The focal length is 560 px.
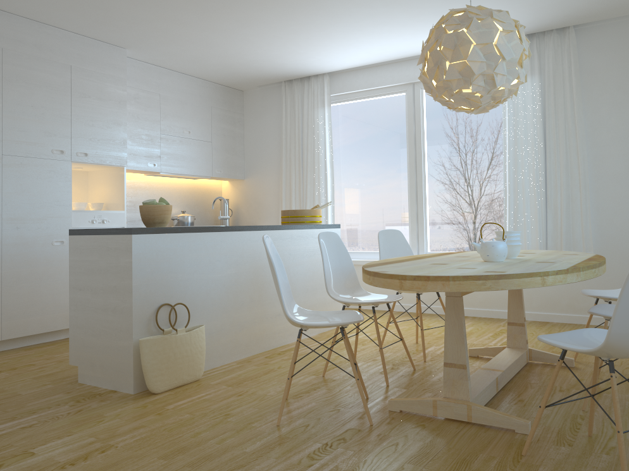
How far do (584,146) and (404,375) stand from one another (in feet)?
9.48

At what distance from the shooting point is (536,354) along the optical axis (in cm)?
374

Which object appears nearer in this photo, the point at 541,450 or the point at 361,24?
the point at 541,450

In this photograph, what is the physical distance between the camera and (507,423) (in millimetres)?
2560

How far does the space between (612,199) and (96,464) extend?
456 centimetres

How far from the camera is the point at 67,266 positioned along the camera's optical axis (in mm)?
4874

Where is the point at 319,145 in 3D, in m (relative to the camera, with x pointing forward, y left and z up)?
(6.46, -0.06, 1.04)

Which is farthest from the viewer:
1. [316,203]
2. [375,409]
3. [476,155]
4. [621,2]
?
[316,203]

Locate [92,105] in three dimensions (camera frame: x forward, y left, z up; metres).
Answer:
(5.06, 2.03, 1.18)

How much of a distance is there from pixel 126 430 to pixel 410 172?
4.16m

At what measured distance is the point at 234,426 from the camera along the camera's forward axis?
2702 millimetres

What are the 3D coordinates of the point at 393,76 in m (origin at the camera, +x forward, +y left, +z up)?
(6.03, -0.86, 1.74)

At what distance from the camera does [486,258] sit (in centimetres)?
300

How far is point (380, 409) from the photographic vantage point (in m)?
2.90

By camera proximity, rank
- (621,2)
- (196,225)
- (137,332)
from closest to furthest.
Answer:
(137,332) < (621,2) < (196,225)

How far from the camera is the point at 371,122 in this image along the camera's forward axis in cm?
629

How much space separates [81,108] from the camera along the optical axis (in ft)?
16.3

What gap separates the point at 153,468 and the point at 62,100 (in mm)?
3647

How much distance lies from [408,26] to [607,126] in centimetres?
198

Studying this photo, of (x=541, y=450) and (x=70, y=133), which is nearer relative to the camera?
(x=541, y=450)

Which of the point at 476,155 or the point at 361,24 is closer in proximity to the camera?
the point at 361,24

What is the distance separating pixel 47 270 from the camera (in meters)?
4.72

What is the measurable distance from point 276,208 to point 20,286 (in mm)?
3136
